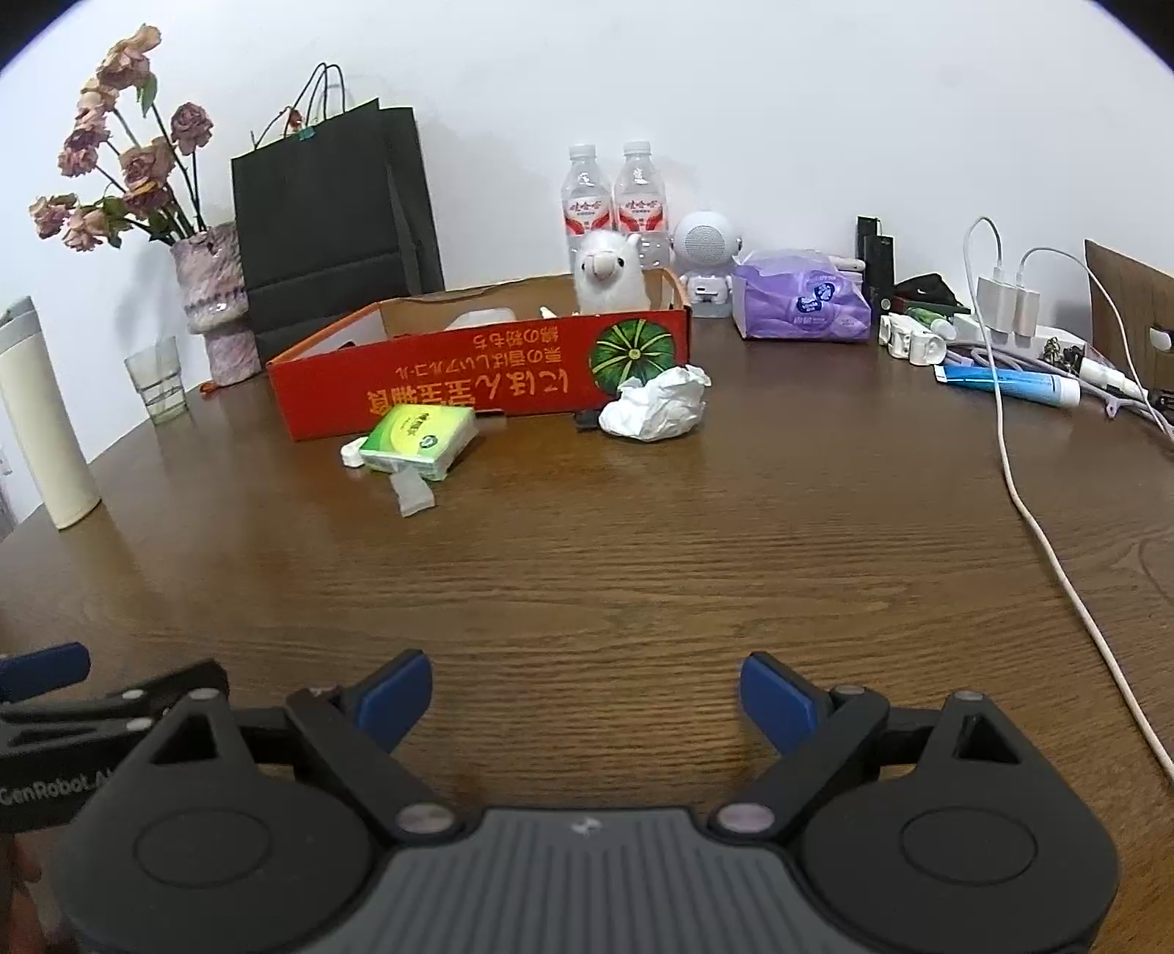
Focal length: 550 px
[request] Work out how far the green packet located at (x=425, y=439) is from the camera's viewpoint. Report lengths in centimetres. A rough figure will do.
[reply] The green packet located at (x=425, y=439) sits 32 centimetres from the camera.
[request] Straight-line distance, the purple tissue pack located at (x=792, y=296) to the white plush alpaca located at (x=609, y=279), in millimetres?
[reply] The estimated distance from the white plush alpaca located at (x=609, y=279) to the purple tissue pack located at (x=792, y=296) is 232 millimetres.
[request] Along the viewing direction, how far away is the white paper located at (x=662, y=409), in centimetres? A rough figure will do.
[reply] The white paper located at (x=662, y=409) has a depth from the camera of 31 centimetres.
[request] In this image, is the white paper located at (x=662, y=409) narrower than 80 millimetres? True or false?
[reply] true
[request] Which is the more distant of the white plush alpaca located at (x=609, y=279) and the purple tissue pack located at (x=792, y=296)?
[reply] Given the white plush alpaca located at (x=609, y=279) and the purple tissue pack located at (x=792, y=296), the farther one from the lens is the purple tissue pack.
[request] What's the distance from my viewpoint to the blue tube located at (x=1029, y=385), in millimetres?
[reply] Measured from the camera, the blue tube located at (x=1029, y=385) is 356 millimetres away.
